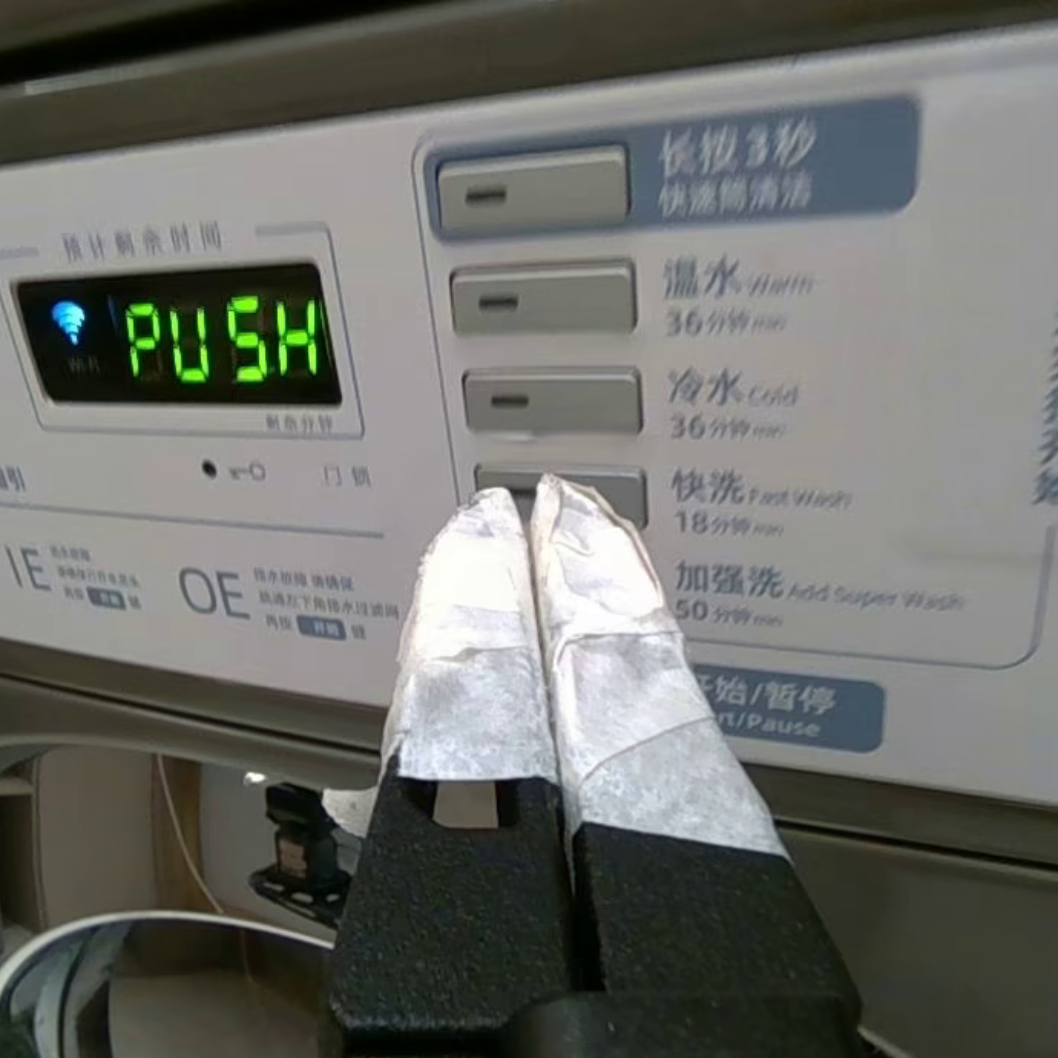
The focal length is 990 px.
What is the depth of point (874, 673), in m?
0.161
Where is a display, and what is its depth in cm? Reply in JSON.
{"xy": [212, 335], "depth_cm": 19.1}
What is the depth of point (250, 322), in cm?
18.5
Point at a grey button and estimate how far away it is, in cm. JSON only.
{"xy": [545, 189], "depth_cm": 14.6}
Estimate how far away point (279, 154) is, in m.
0.164
